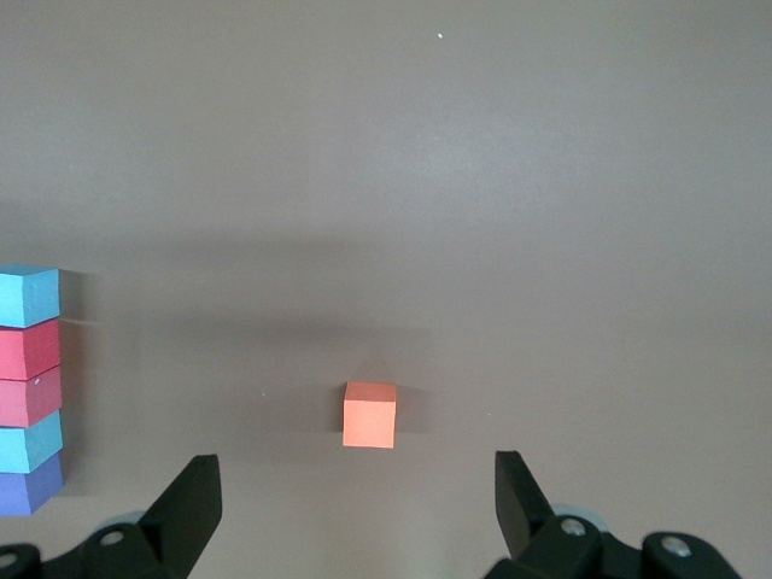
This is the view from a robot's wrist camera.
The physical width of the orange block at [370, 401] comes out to 6.0 cm.
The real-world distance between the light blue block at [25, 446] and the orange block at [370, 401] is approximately 42.2 cm.
